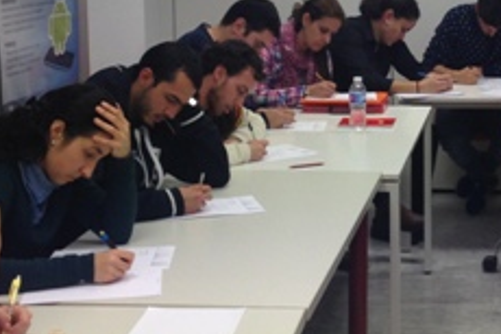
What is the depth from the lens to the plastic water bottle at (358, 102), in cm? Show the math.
Opposite edges: (357, 76), (358, 129)
Real span across the view ≈ 19.8 cm
Span in the image = √((358 − 357)² + (129 − 76)²) = 53 px
Focal length ≈ 1330 px
Distance from the camera = focal length × real span / span in the image = 1330 × 19.8 / 53 = 496.9 cm
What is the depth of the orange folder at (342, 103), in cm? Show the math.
Opposite edges: (301, 103), (389, 103)
Real span across the view ≈ 36.7 cm
Span in the image = 389 − 301 = 88 px
Distance from the camera = focal length × real span / span in the image = 1330 × 36.7 / 88 = 554.7 cm
